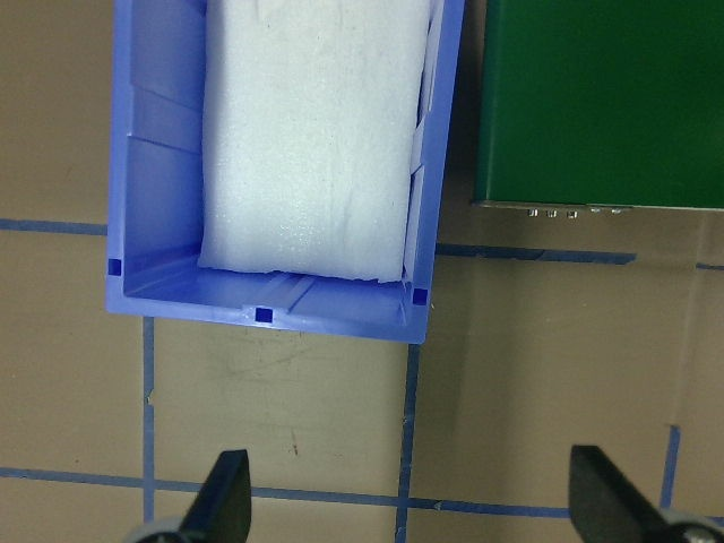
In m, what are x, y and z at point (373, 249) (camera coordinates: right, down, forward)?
(0.007, -0.019, 0.422)

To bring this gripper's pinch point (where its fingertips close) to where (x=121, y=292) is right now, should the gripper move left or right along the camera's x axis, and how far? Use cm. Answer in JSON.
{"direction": "left", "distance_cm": 16.3}

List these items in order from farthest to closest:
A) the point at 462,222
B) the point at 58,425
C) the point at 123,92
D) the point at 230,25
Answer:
1. the point at 58,425
2. the point at 462,222
3. the point at 230,25
4. the point at 123,92

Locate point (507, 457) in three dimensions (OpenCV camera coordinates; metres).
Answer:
(0.130, 0.168, 0.479)

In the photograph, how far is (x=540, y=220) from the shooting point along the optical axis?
448mm

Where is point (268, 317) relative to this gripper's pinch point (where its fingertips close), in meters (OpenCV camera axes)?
(-0.072, -0.031, 0.163)

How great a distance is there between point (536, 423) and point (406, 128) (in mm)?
285

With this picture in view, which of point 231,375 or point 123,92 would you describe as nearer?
point 123,92

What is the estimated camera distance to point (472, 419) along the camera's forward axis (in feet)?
1.56

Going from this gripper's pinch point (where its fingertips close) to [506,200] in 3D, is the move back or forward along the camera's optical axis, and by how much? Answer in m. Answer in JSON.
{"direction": "forward", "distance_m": 0.215}

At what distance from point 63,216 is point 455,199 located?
342 mm

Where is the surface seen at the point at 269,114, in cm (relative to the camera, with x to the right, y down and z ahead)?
(-7.4, -12.4, 40.9)

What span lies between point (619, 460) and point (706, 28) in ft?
1.18

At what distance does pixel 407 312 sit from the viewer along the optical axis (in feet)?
1.07

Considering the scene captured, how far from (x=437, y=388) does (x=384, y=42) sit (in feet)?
0.96

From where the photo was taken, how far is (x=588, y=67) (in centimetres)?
36.2

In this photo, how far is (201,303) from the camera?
32.8 centimetres

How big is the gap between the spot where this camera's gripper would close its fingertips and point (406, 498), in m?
0.36

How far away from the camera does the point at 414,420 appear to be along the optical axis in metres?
0.48

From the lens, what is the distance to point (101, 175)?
1.490 ft

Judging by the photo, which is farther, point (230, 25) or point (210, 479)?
point (230, 25)

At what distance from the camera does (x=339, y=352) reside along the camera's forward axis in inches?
18.49

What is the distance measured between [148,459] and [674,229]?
51.4cm

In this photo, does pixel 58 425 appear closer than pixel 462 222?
No

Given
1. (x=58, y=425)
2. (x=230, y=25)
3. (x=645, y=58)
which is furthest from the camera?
(x=58, y=425)

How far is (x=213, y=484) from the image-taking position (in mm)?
125

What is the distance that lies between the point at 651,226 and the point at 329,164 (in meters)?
0.28
